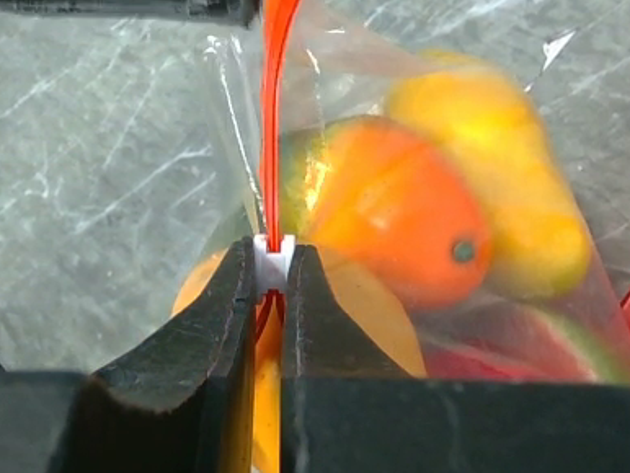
Prompt: Quick one: depth of the spot at (10, 446) in centimetres?
Response: ~3.3 centimeters

Prompt: What's the z-distance of the spot at (80, 190) from the camera in centimetres?
Response: ~48.5 centimeters

Prompt: What's the depth to the spot at (224, 312) in centimetres?
Response: ~10.2 centimeters

Prompt: What's the depth to the spot at (46, 118) in centimetres?
Response: ~50.9 centimeters

